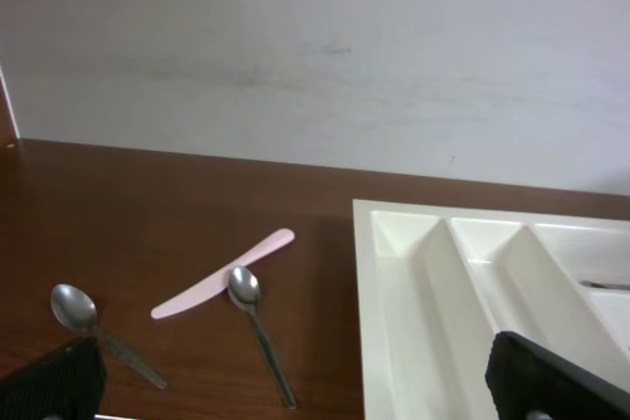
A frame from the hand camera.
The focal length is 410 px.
Input: lateral offset of the spoon located at 243,284 from the end effector's fingertips. Answer in a sentence.
Output: The side-to-side move that centers the gripper on the spoon located at 243,284 is 1.9 inches to the left.
Input: In the left-right direction, how far is the pink knife located at 206,288 from the fingers? Answer in a sentence.
Output: The lateral shift required before the jaws line up with the pink knife located at 206,288 is 3.3 inches to the left.
